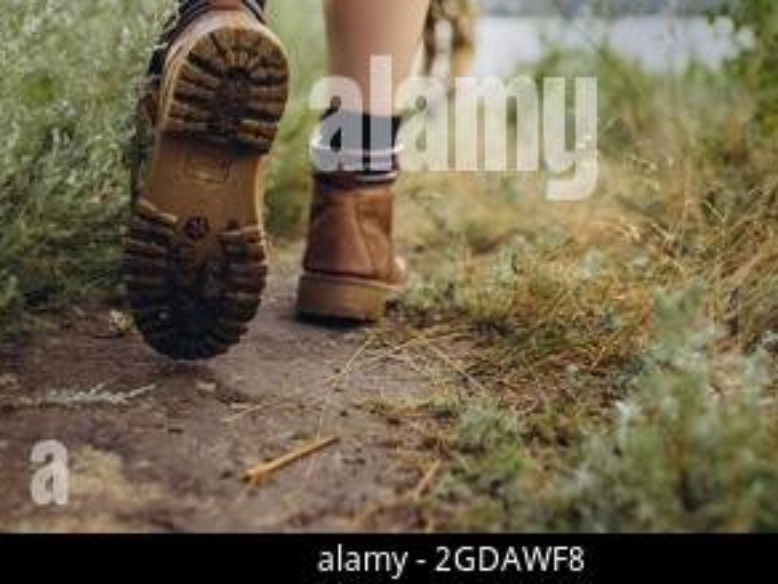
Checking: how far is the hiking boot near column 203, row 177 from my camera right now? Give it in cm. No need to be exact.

130 centimetres.

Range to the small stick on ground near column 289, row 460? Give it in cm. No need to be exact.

124 centimetres.

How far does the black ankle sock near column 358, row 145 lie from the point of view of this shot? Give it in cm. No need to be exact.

152 centimetres.

